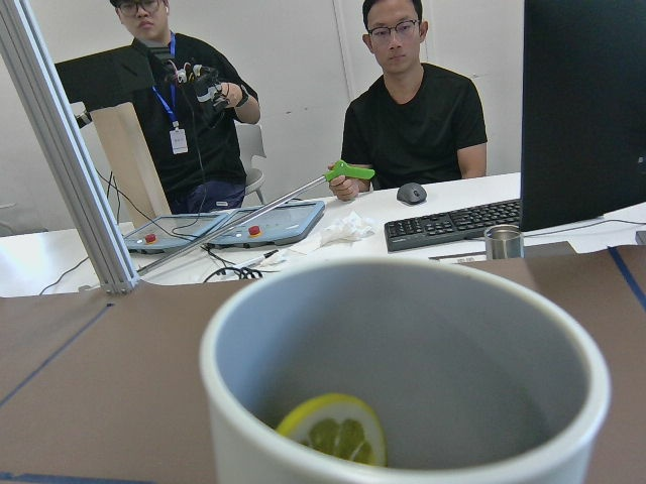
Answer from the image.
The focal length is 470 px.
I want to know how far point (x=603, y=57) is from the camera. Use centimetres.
59.7

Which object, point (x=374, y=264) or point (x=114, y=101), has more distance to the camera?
point (x=114, y=101)

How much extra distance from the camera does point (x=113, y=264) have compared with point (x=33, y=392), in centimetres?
19.1

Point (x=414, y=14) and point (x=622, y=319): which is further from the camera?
point (x=414, y=14)

